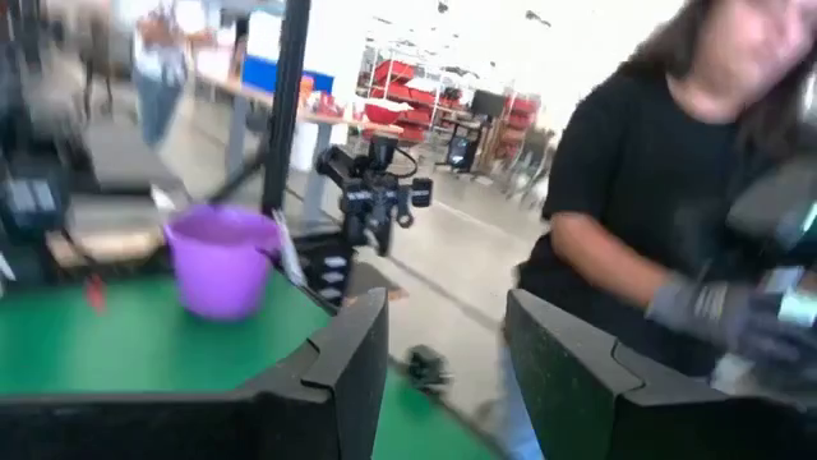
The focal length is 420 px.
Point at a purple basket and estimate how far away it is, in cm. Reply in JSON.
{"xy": [213, 262], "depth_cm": 55.8}
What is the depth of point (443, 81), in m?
5.20
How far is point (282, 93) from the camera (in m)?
0.73
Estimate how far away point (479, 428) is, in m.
0.54
